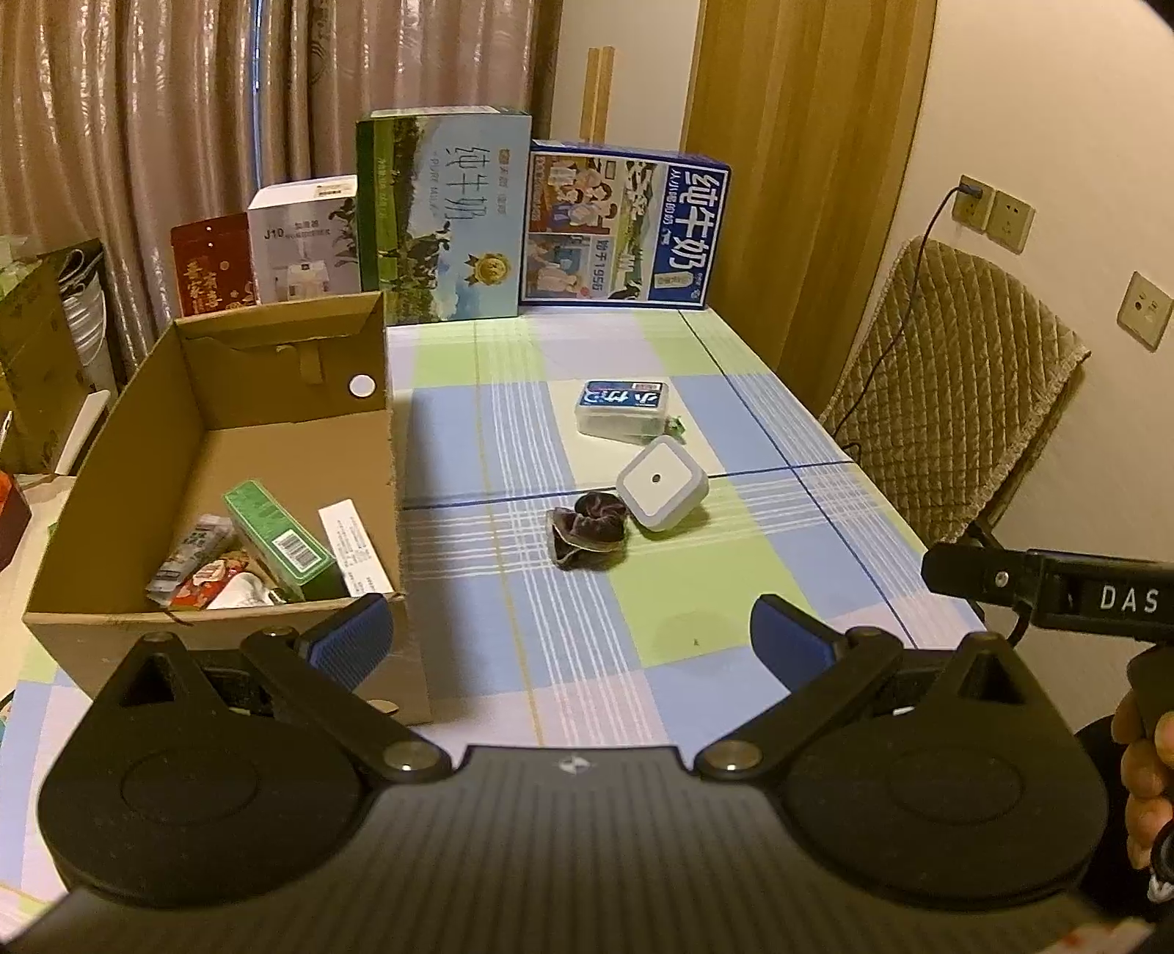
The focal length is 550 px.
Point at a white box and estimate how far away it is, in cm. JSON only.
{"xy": [304, 238], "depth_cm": 55.1}
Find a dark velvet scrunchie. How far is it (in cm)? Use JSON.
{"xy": [587, 530], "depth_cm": 38.9}
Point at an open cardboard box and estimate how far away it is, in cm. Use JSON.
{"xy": [219, 455], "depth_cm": 44.9}
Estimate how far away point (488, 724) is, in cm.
30.1
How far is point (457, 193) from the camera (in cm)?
57.6
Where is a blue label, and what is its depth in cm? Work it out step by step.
Position in the image: (623, 394)
Edge pixels: (582, 393), (661, 395)
Apparent size = sqrt((661 - 582)^2 + (395 - 393)^2) = 79 px
True size: about 7.7 cm
Depth = focal length * true size / apparent size = 550 * 7.7 / 79 = 53.6 cm
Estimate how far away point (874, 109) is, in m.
0.725
